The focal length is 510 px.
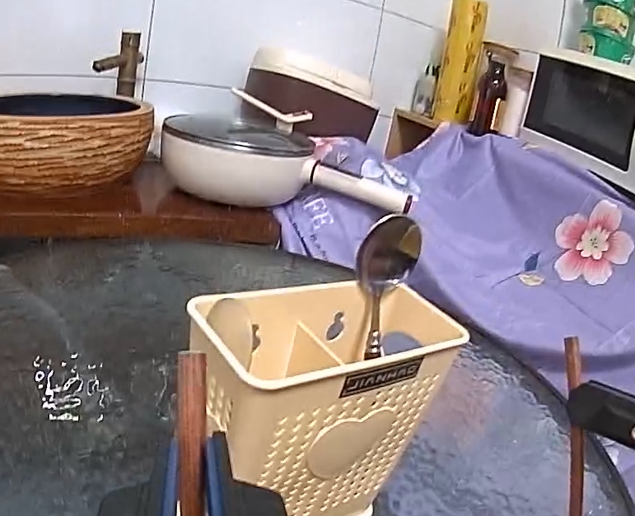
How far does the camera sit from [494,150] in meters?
1.086

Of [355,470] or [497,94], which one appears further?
[497,94]

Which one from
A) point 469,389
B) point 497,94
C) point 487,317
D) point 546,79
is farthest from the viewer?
point 497,94

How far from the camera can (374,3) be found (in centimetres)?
126.6

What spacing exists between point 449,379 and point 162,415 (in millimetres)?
315

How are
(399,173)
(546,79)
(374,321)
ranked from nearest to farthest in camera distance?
(374,321) → (399,173) → (546,79)

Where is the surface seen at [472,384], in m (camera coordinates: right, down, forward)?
(0.179, 0.135, 0.538)

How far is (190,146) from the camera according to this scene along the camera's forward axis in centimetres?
81.3

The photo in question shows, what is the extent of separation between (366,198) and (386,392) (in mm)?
658

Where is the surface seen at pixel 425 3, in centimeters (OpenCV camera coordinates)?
(35.1, -73.8, 132.5)

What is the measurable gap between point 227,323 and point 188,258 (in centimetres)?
42.8

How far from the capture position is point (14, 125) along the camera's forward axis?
0.649 meters

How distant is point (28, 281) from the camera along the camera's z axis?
51.1cm

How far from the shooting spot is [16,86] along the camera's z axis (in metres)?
0.972

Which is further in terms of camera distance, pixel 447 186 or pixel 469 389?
pixel 447 186

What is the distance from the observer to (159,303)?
1.763 ft

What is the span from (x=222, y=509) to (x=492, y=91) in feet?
4.041

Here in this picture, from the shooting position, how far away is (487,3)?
3.892ft

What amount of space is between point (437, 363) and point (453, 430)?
0.227 metres

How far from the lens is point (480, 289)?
33.26 inches

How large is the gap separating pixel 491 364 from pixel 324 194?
452mm

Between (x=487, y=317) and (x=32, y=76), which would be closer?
(x=487, y=317)

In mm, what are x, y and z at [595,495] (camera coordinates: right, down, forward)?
(292, 216, 406)
